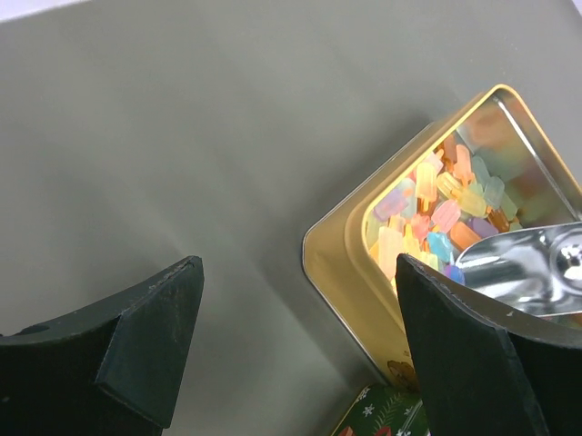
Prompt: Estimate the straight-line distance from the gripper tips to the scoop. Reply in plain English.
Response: It's 175 mm.

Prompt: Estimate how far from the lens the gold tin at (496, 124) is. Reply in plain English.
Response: Roughly 256 mm.

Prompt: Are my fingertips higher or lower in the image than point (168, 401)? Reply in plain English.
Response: In the image, the fingertips appear higher than point (168, 401).

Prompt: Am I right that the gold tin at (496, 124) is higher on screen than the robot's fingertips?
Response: Yes.

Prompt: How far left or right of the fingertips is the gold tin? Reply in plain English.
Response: Best guess: 143 mm right.

